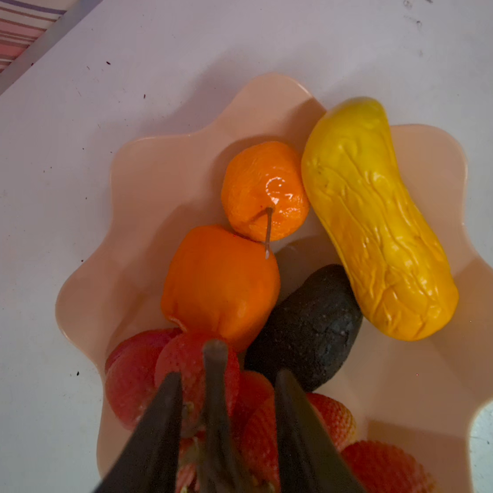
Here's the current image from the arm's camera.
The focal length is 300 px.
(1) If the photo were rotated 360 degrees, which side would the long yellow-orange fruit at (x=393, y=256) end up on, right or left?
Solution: right
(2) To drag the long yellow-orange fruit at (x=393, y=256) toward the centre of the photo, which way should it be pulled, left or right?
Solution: left
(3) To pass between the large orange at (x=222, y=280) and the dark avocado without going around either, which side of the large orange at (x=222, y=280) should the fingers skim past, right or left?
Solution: right
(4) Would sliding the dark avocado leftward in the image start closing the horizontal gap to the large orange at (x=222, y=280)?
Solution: yes
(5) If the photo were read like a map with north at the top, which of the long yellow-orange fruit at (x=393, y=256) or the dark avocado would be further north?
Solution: the long yellow-orange fruit
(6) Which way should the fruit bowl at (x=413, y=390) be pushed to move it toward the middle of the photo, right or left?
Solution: left
